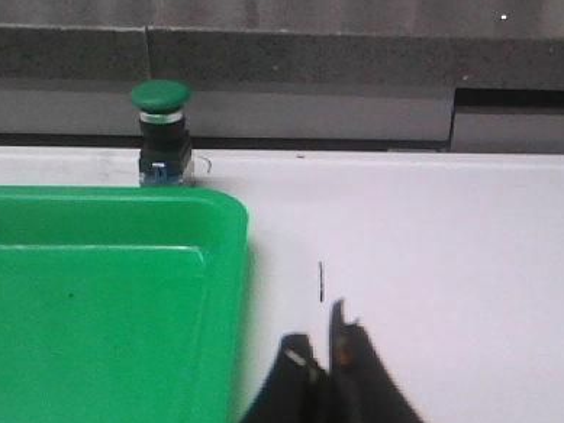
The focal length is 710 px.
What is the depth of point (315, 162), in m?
0.53
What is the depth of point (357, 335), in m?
0.11
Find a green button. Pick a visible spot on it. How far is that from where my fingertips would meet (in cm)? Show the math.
Where the fingertips would meet: at (331, 386), depth ≈ 11.7 cm
Green button: at (158, 94), depth ≈ 44.8 cm
Forward = object depth − fingertip depth = 44.8 − 11.7 = 33.1 cm
Right of the fingertips ≈ -10.0 cm
Down from the fingertips ≈ -9.2 cm
Distance = √(forward² + right² + down²) = √(33.1² + (-10.0)² + (-9.2)²) = 35.8 cm
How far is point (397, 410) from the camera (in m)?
0.09
